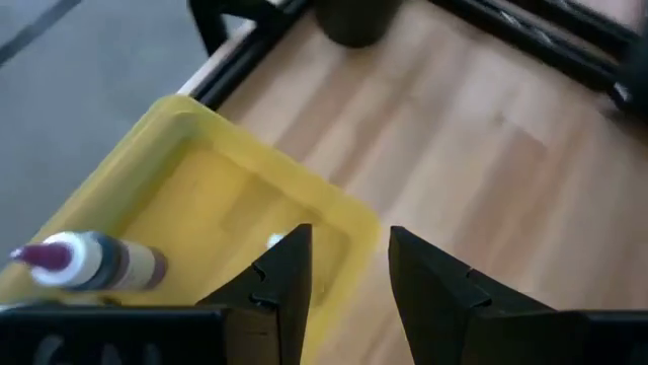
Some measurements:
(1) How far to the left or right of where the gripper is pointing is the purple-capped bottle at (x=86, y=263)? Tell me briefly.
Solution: Close to 138 millimetres to the left.
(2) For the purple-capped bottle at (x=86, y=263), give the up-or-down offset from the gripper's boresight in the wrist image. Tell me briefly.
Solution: 43 millimetres down relative to the gripper axis.
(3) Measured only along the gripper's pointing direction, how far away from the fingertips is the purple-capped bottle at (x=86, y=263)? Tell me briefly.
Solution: Something like 52 millimetres.
